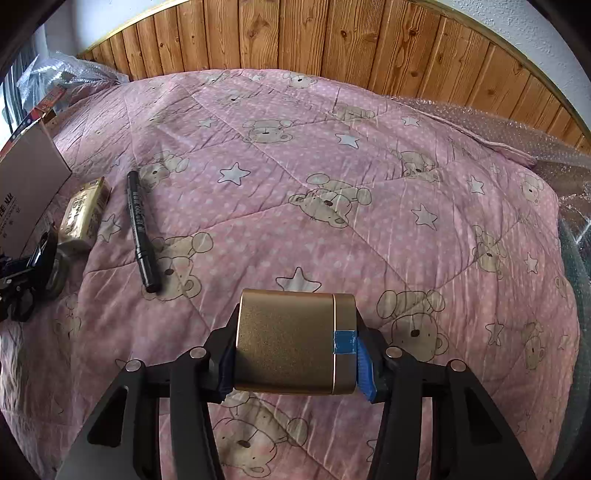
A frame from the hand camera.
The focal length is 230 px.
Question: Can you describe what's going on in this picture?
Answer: A black two-fingered gripper is holding a shiny gold-brown box-shaped object above a pink quilt printed with bears and stars. A black marker, a small gold box, a white box and some black item lie toward the left side. Wood panelling runs across the back, with clear plastic wrap at the upper left and bubble wrap on the right.

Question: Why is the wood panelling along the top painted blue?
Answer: The panelling isn't blue; it's a natural orange-brown wood with visible grain.

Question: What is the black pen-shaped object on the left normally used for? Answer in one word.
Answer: Writing

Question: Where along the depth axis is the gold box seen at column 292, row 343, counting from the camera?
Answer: Approx. 88 millimeters

